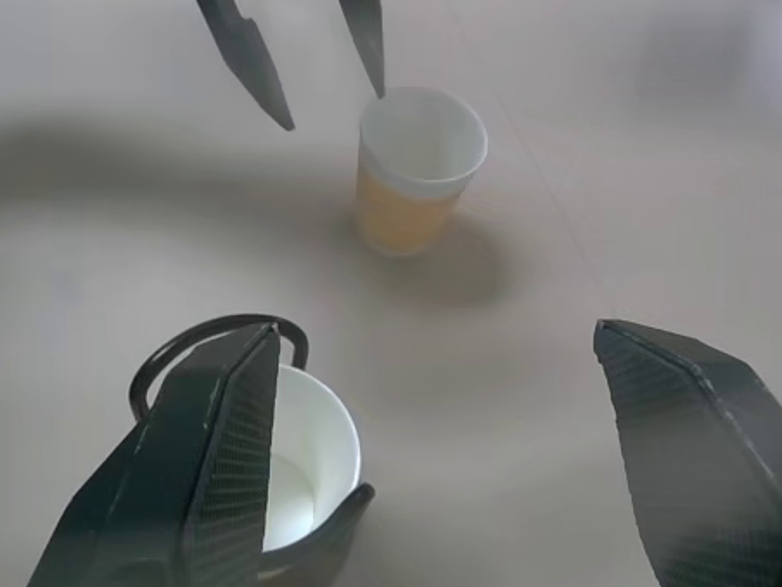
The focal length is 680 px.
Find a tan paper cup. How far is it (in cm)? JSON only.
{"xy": [423, 141], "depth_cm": 38.0}
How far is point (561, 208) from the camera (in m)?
0.457
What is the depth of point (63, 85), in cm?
44.0
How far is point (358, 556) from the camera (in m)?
0.325
